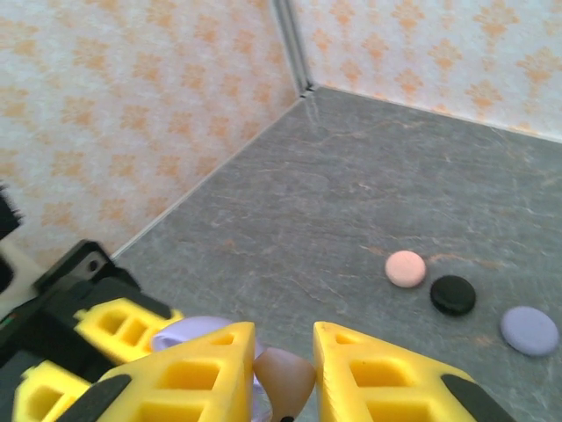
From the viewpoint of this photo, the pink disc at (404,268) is 0.436 meters away.
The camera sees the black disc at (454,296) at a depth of 0.394 meters.
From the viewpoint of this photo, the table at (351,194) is 0.567 meters away.
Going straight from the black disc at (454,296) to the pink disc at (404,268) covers 0.066 meters.
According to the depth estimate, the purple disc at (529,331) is 0.349 meters from the camera.
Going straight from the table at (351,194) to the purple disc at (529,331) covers 0.299 meters.
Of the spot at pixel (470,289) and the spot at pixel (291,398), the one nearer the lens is the spot at pixel (291,398).
